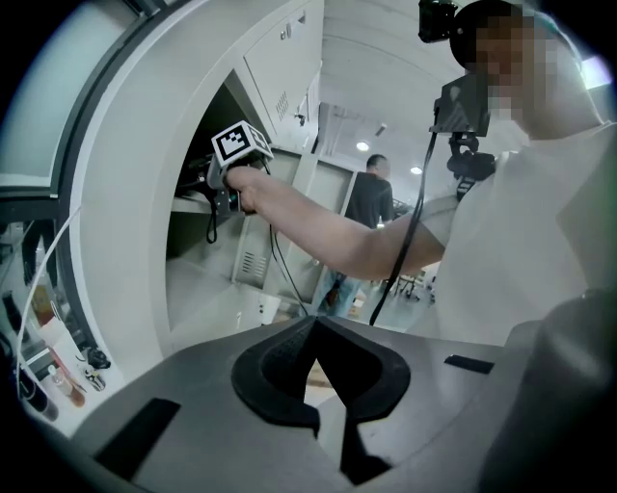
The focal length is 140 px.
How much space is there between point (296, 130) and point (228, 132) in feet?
1.363

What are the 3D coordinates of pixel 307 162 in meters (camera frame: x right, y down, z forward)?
(-0.011, -0.227, 0.362)

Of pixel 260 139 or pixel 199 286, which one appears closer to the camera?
pixel 260 139

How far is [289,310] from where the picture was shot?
1.544m

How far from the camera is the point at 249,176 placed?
224 millimetres

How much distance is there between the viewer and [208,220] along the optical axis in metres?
0.401

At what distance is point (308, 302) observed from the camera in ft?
1.381

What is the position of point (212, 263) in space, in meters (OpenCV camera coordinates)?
(-0.318, 0.057, 0.417)

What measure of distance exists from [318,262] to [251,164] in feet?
0.949

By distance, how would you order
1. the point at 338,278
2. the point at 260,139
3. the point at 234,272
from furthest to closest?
the point at 338,278
the point at 234,272
the point at 260,139

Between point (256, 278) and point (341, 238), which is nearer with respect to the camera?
point (341, 238)

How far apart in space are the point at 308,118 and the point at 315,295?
780 millimetres

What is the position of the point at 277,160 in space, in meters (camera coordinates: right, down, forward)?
(-0.095, -0.240, 0.368)

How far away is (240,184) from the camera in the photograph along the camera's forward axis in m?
0.227

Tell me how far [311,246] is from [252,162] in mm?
200

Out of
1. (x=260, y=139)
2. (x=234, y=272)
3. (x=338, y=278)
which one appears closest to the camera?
(x=260, y=139)

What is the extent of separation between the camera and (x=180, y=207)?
0.199m

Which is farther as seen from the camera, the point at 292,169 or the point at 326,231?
the point at 292,169

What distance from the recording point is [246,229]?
38.9 cm

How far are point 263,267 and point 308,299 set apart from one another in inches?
6.43

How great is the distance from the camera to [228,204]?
0.236 m

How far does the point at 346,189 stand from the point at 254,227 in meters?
0.278

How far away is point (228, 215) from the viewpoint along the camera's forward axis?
24.4 centimetres
